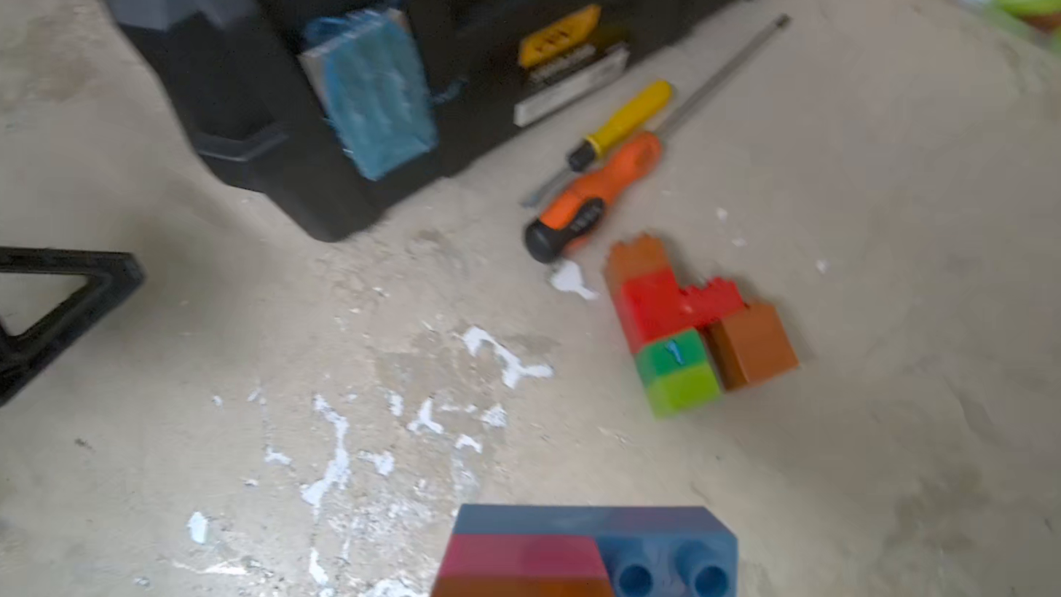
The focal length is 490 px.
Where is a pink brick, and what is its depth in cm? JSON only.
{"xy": [480, 554], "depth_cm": 9.7}
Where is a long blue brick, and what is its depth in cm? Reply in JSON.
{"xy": [669, 550], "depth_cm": 10.7}
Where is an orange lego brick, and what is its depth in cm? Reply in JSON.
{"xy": [751, 350], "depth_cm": 28.0}
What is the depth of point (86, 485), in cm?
30.7
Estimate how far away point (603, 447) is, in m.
0.303
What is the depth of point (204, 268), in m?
0.333
